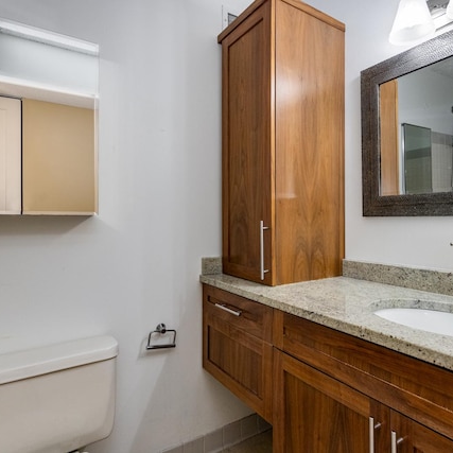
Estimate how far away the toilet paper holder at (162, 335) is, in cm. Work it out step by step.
Edge pixels: (147, 336), (177, 336)
True span ≈ 14.5 cm
Span in the image = 177 - 147 = 30 px
Focal length ≈ 310 px
Depth = focal length * true span / span in the image = 310 * 14.5 / 30 = 149.8 cm
